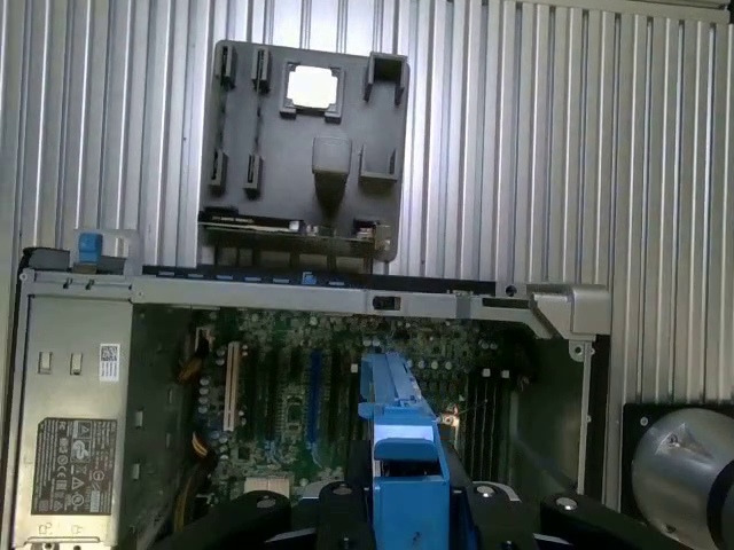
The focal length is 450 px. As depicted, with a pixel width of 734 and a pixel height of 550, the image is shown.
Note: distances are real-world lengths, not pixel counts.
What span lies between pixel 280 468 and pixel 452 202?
33.2cm

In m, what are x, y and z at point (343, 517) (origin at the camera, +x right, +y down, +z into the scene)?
(-0.004, 0.046, 0.087)

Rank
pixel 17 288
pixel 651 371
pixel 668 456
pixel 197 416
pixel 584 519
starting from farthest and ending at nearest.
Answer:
pixel 651 371 → pixel 668 456 → pixel 197 416 → pixel 17 288 → pixel 584 519

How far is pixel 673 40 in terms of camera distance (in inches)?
20.74

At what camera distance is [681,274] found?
1.699 feet

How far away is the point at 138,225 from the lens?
0.461 m

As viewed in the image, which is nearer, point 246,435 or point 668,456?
point 246,435

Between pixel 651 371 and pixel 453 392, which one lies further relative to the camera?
pixel 651 371

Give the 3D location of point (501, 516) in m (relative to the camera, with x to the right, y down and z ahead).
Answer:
(0.027, 0.047, 0.088)

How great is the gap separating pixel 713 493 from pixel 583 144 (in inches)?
14.97

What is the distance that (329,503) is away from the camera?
92 millimetres

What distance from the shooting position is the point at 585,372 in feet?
1.085

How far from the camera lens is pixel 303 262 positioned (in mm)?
474

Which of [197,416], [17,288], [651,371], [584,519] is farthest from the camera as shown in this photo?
[651,371]

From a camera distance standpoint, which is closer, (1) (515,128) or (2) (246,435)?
(2) (246,435)

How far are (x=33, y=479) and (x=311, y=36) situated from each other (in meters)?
0.467

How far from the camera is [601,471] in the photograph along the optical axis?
0.328 meters

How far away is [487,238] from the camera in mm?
497

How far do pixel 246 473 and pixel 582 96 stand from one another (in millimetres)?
553

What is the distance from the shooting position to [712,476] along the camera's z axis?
0.439 m

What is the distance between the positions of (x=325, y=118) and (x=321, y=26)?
0.353ft

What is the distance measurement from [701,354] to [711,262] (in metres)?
0.108

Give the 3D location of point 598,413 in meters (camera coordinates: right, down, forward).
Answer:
(0.171, 0.098, 0.330)
